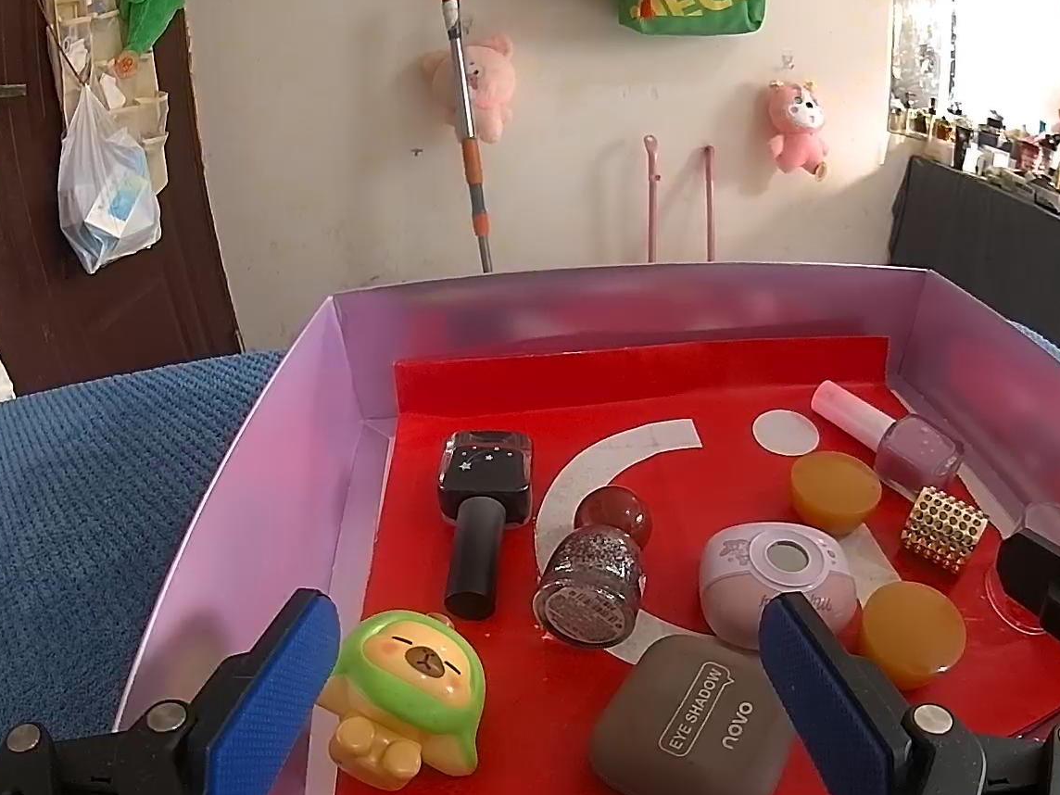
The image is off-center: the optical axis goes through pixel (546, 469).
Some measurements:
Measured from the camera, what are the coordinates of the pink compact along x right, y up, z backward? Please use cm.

[6.3, -3.7, -16.2]

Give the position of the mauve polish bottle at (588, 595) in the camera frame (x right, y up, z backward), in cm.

[1.2, -4.3, -15.6]

